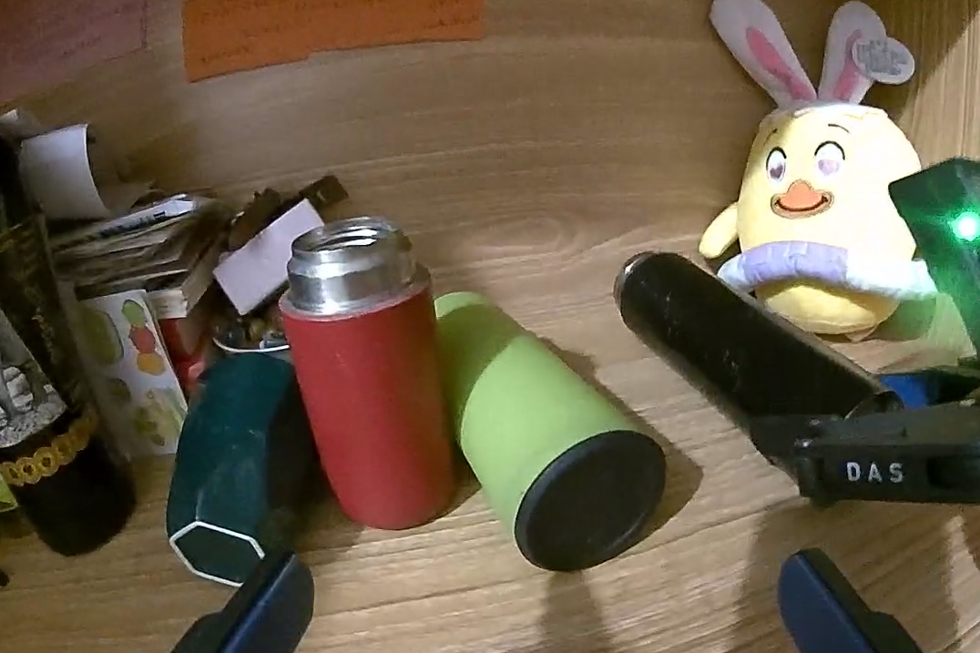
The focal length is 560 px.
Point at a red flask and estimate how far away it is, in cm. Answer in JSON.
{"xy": [365, 390], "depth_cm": 20.2}
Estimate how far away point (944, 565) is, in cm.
20.3
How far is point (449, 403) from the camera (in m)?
0.249
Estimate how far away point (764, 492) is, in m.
0.258
